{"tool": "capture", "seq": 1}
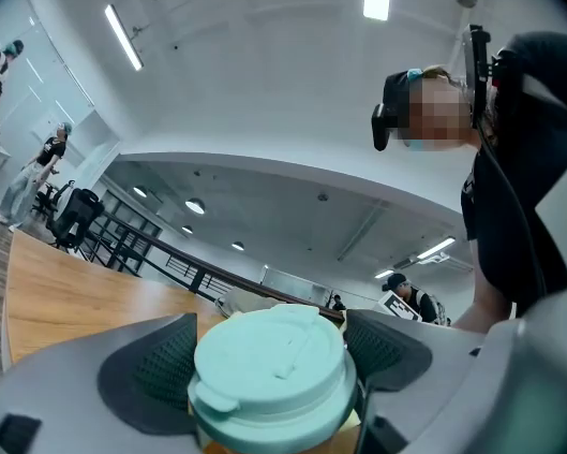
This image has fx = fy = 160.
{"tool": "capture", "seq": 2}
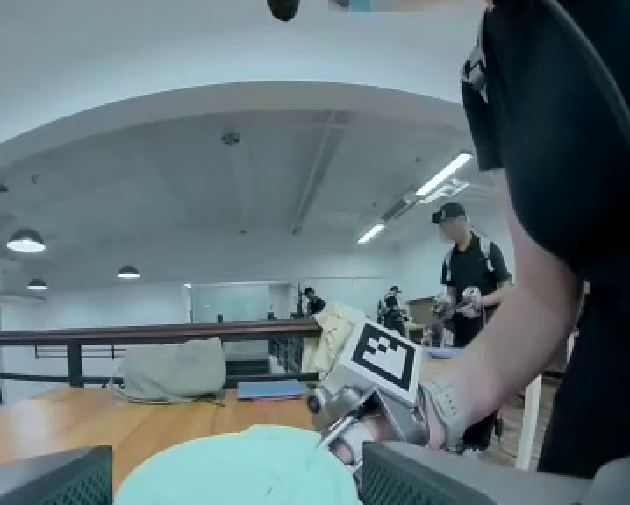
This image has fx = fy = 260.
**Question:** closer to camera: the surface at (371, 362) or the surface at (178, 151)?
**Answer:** The surface at (371, 362)

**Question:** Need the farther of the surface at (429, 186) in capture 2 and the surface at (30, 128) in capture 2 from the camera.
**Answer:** The surface at (429, 186) in capture 2

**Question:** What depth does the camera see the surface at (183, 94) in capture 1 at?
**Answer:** 2.39 metres

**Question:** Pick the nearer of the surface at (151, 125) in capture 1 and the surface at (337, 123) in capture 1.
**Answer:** The surface at (337, 123) in capture 1

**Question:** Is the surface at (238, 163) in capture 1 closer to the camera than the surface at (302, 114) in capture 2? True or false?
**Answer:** True

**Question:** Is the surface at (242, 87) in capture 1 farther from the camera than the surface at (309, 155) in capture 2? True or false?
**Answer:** False

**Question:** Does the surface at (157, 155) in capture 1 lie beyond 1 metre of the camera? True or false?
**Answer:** True

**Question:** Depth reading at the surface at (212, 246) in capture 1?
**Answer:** 6.38 metres

